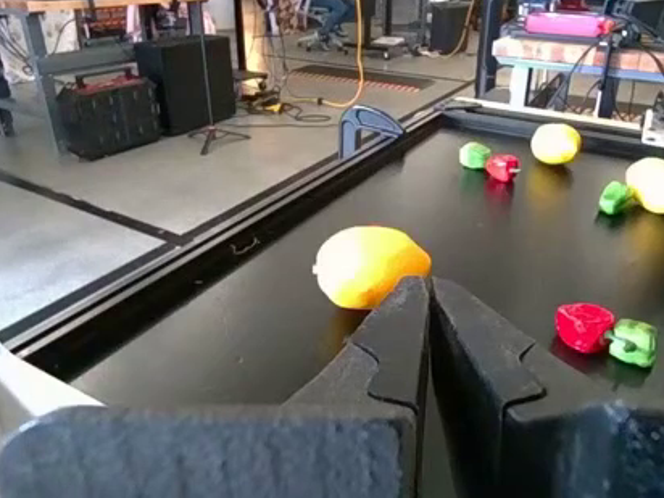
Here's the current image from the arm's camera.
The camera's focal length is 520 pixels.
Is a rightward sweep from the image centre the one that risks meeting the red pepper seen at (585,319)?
yes
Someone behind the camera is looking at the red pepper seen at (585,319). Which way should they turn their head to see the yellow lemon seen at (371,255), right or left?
left
